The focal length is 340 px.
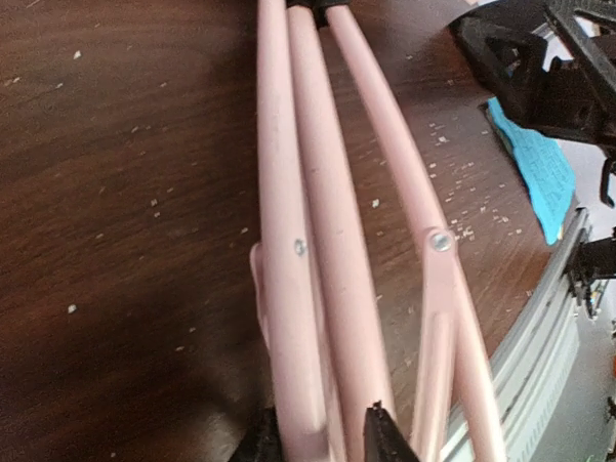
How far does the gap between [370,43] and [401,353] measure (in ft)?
0.823

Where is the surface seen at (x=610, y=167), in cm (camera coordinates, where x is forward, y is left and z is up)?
(16.8, -20.4, 4.6)

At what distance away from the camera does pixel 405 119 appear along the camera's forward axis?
26.1 cm

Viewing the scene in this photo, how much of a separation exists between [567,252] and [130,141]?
55.5 cm

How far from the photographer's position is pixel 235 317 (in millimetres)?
150

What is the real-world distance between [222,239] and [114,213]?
0.051 metres

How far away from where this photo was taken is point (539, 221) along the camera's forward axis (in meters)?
0.376

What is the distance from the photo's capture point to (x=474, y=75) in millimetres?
383

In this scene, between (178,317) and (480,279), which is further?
(480,279)

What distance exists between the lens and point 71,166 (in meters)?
0.126

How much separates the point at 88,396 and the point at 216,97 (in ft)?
0.516

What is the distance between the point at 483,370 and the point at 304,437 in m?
0.067

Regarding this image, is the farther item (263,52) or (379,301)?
(379,301)

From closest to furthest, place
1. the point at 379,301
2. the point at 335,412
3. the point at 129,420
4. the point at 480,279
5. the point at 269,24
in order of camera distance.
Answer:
the point at 335,412 < the point at 129,420 < the point at 269,24 < the point at 379,301 < the point at 480,279

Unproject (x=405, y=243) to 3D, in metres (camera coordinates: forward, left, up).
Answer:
(0.221, -0.064, -0.008)

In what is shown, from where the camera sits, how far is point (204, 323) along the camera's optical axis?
141mm

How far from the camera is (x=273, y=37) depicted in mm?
132

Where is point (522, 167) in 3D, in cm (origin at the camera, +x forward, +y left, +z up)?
(37.3, -26.9, 8.3)

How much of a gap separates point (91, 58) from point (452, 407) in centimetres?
31.0

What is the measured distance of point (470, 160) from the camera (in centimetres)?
30.5

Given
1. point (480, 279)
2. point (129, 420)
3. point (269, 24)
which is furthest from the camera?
point (480, 279)

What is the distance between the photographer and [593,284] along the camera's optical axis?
45.2cm

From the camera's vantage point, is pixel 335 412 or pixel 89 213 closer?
pixel 335 412
